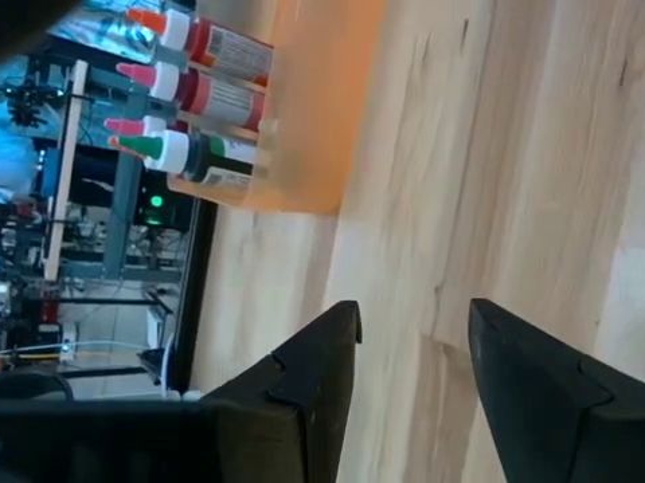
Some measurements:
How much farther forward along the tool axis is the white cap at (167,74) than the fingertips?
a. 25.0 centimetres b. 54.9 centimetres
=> a
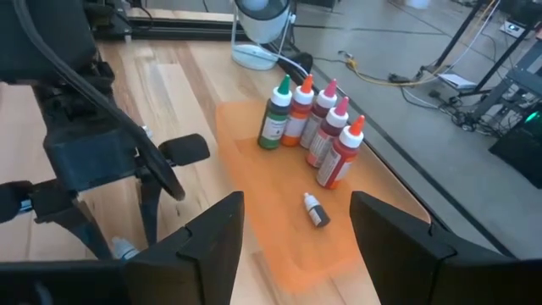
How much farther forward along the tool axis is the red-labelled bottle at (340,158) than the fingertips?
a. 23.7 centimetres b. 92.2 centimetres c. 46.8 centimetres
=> a
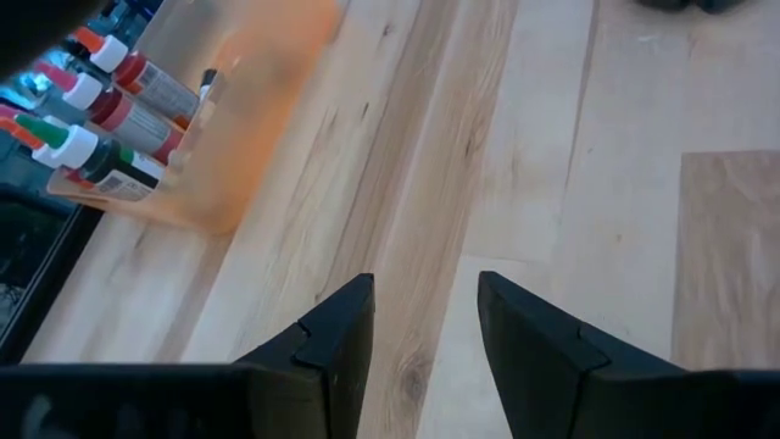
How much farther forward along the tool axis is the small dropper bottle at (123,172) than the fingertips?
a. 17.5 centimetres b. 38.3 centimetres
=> a
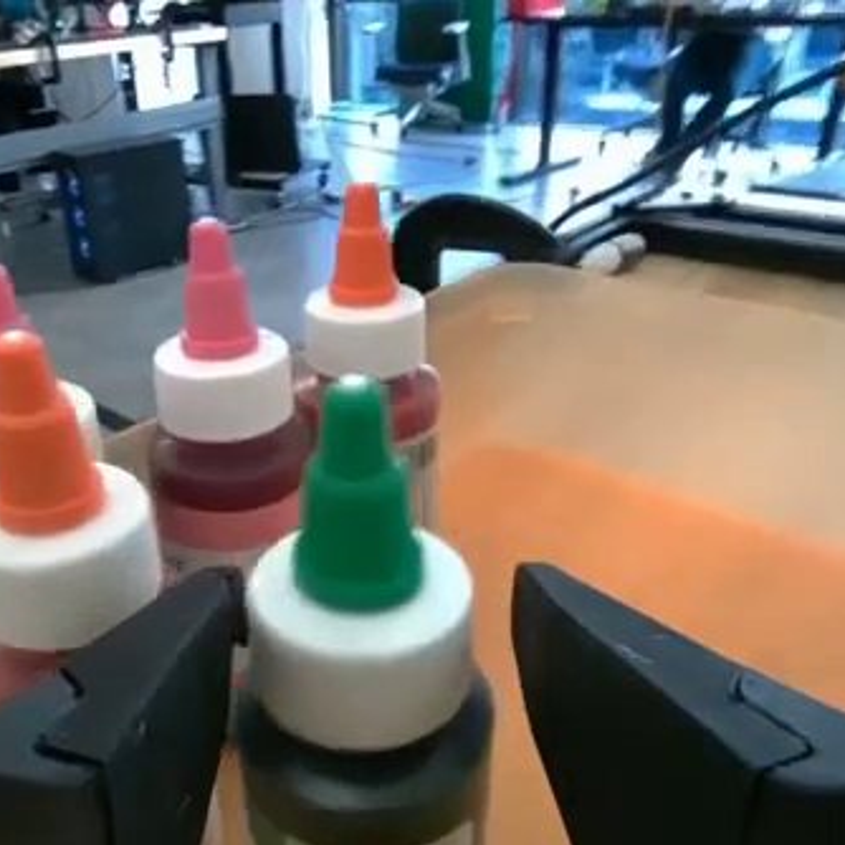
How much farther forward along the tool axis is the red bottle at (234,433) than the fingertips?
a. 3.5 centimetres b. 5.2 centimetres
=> b
